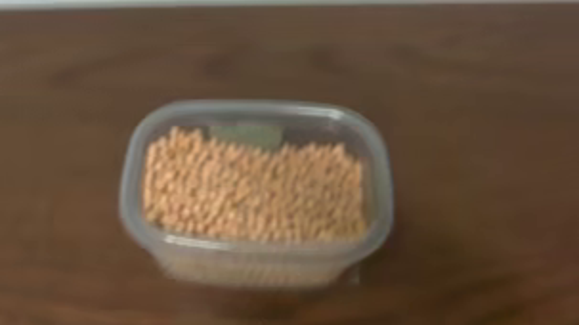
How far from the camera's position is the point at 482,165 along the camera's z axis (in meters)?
0.497

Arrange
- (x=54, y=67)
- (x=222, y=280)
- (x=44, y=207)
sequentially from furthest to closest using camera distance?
(x=54, y=67), (x=44, y=207), (x=222, y=280)

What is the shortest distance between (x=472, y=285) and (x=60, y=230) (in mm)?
281

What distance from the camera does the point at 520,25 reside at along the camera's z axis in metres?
0.616

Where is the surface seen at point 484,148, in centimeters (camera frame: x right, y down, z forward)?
(14.4, -0.9, 50.9)

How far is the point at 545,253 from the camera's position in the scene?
448 mm

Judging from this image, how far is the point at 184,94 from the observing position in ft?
1.714

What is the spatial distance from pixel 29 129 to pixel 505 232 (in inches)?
14.36

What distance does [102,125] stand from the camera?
491 mm

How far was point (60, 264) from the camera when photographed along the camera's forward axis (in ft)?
1.316

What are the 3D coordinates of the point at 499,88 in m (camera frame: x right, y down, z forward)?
(0.167, -0.058, 0.556)

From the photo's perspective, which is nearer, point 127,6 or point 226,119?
point 226,119

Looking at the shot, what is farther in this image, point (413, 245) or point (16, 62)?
point (16, 62)

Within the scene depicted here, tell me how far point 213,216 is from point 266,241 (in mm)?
35

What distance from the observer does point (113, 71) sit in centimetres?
53.4

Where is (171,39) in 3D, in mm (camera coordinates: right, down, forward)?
(-109, -112, 569)

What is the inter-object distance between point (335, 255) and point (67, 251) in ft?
0.618

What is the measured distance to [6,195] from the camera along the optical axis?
43.5 centimetres

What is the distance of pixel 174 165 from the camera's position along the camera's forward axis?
39.3cm

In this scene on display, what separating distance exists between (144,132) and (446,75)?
284 millimetres

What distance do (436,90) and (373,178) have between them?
0.595 feet

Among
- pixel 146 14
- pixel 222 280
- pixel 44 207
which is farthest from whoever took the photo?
pixel 146 14

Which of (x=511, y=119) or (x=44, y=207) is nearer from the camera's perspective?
(x=44, y=207)
